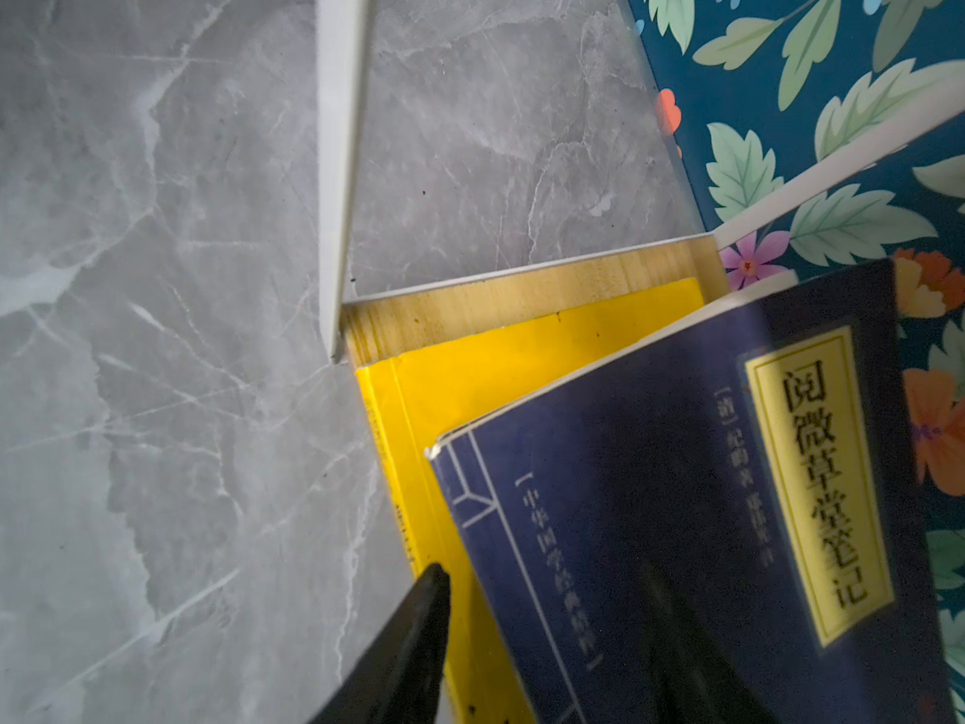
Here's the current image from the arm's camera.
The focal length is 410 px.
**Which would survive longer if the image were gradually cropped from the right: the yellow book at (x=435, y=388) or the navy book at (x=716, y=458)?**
the yellow book

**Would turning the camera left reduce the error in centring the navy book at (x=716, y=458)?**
no

